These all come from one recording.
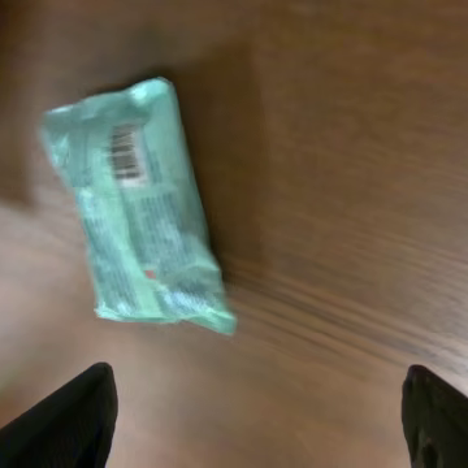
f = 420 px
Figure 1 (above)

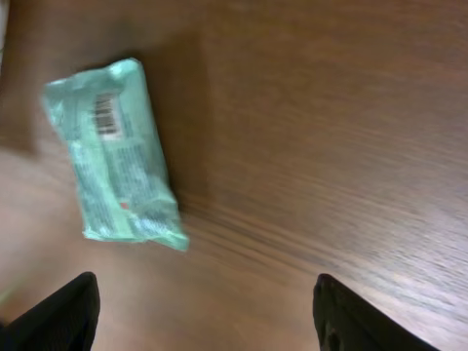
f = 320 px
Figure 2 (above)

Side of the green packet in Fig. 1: left.
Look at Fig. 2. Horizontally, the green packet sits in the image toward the left.
